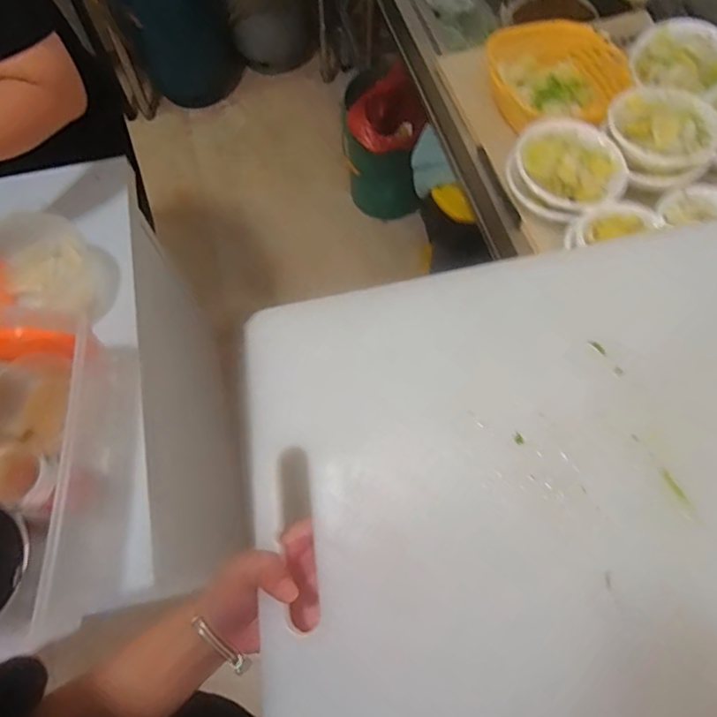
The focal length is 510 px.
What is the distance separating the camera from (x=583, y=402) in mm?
341

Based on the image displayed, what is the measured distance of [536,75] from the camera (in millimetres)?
909

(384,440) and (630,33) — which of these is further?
(630,33)

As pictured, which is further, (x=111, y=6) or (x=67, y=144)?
(x=111, y=6)

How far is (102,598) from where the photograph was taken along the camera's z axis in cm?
59.7

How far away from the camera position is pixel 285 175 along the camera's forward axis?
195.1cm

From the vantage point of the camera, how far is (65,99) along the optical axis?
0.709 metres

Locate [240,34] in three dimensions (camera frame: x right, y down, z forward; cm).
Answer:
(-41.0, -112.7, 177.6)

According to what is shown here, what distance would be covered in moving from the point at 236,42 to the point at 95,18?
442 mm

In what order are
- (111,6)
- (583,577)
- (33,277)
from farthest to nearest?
(111,6) → (33,277) → (583,577)

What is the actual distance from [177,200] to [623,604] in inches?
78.68

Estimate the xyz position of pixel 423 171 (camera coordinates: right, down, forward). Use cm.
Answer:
(15.1, -43.4, 118.5)

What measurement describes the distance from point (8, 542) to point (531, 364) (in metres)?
0.647

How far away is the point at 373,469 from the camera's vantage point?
1.196 ft

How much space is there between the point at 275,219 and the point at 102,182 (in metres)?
1.182

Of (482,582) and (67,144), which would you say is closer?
(482,582)

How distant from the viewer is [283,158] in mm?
1931

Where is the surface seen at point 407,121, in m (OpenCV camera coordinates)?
(0.147, -0.712, 1.531)

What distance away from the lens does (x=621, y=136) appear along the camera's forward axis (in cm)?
77.9

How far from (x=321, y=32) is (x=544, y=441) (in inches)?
77.14

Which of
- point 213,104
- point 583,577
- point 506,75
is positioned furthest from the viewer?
point 213,104

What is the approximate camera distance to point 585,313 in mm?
359

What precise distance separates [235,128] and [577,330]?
1.880m
